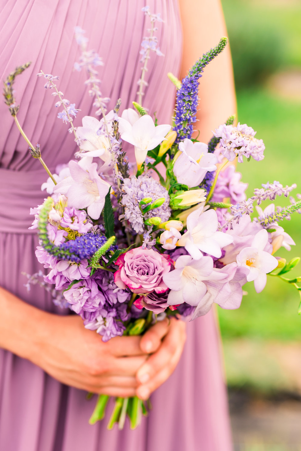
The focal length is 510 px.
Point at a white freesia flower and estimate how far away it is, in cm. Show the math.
Position in the image: (258, 260)
Edge pixels: (257, 292), (258, 231)
Size in the image = sqrt((258 - 257)**2 + (292 - 231)**2) = 61 px
Physical size ~ 5.4 cm
Depth = focal length * physical size / size in the image = 510 * 5.4 / 61 = 45.1 cm
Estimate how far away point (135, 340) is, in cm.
60.9
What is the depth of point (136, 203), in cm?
44.4
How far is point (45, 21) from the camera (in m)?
0.55
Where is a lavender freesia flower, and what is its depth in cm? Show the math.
Position in the image: (189, 279)
Edge pixels: (167, 301), (212, 259)
Size in the image = sqrt((212 - 167)**2 + (301 - 259)**2) = 62 px
Physical size ~ 5.4 cm
Depth = focal length * physical size / size in the image = 510 * 5.4 / 62 = 44.4 cm
